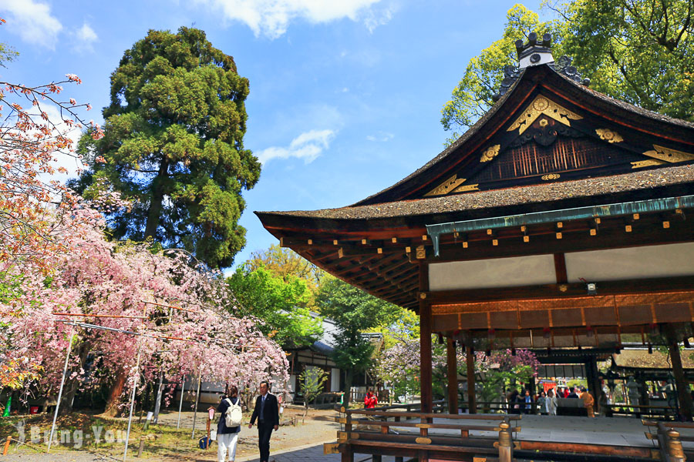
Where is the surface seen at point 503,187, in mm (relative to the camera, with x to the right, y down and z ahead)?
(2920, -811, 7914)

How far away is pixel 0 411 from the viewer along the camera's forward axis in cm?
1545

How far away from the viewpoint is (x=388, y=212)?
6719 millimetres

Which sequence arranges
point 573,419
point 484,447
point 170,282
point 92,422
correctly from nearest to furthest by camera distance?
point 484,447, point 573,419, point 92,422, point 170,282

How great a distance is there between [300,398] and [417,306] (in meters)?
17.2

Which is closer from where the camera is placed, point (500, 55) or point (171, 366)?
point (171, 366)

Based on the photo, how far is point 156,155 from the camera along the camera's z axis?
20.9 m

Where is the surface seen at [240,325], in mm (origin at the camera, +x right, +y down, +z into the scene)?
(-4152, 3699, 16656)

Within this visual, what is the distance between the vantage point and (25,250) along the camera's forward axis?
659 centimetres

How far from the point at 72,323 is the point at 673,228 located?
38.2 feet

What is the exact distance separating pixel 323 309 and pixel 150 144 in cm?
2300

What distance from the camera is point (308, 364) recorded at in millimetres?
27484

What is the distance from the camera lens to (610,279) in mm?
6359

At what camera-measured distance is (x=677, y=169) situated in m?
6.12

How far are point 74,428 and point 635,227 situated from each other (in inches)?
587

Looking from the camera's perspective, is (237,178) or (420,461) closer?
(420,461)

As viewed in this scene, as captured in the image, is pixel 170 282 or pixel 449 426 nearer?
pixel 449 426

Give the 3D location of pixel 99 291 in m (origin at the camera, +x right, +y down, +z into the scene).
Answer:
(-7.75, 1.90, 13.34)

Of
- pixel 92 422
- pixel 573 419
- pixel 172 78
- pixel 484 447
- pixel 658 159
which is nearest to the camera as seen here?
pixel 484 447

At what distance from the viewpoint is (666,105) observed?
1648 cm

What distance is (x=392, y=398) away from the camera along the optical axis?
92.5ft

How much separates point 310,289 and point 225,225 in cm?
2196

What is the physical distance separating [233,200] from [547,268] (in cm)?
1747
